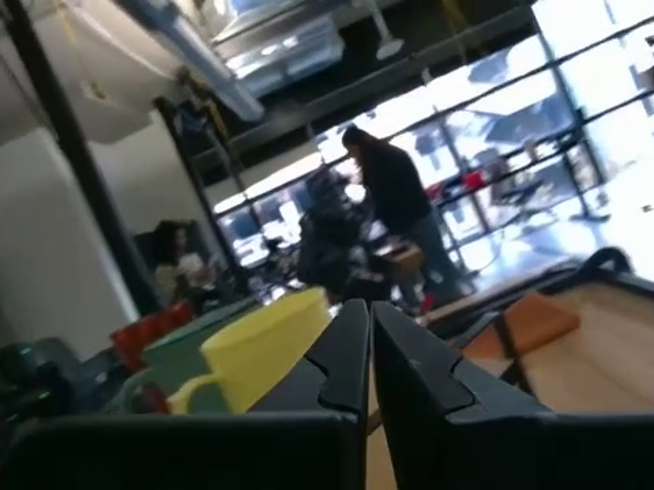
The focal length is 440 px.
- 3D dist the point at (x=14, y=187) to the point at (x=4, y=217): 0.3 metres
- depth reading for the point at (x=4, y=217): 3.9 metres
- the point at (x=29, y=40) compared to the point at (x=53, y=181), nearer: the point at (x=29, y=40)
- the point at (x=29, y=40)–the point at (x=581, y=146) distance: 5.1 metres
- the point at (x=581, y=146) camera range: 4.7 metres
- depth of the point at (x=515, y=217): 4.9 metres
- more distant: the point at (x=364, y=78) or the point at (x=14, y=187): the point at (x=364, y=78)
